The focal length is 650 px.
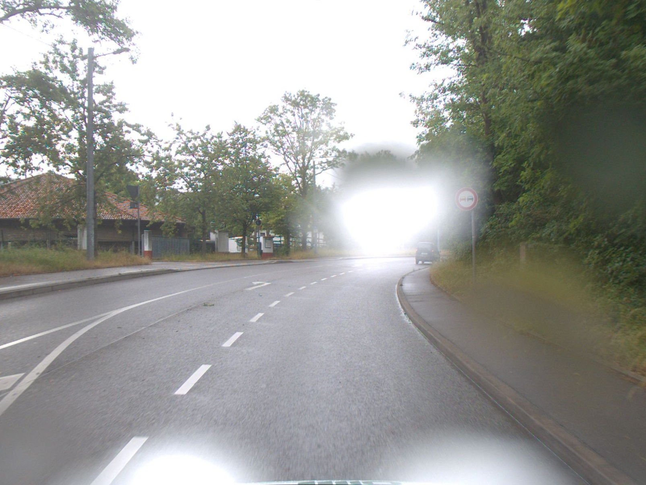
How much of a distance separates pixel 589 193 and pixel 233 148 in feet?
119

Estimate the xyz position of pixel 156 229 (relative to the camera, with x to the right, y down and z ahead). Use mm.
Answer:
(-11665, -879, 45462)

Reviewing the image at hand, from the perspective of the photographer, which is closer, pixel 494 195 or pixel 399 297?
pixel 399 297

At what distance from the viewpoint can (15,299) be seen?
14826 millimetres

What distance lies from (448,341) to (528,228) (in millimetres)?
8764

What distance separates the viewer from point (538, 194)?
1709 centimetres

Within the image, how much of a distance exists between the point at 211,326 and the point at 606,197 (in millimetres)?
7081

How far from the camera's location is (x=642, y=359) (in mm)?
6907

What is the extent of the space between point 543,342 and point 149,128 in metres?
23.2

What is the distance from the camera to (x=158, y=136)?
94.3 feet

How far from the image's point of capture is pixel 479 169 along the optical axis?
19.6m

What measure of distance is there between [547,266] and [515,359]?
9.96 meters

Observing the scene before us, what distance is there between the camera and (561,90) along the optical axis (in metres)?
9.04

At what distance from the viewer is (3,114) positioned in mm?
21068

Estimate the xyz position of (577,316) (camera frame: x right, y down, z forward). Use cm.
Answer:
(390, 108, 1004)

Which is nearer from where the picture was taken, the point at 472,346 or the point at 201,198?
the point at 472,346

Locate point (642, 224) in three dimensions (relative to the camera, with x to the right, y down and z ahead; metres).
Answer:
(4.40, -0.23, 9.03)

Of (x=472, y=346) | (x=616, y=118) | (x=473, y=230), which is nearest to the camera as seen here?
(x=616, y=118)

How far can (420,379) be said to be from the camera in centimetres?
747

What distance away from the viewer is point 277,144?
2497 inches

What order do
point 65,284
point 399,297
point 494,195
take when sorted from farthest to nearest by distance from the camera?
point 494,195, point 399,297, point 65,284

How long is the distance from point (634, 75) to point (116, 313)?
32.3ft

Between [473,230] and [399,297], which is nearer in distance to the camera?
[399,297]
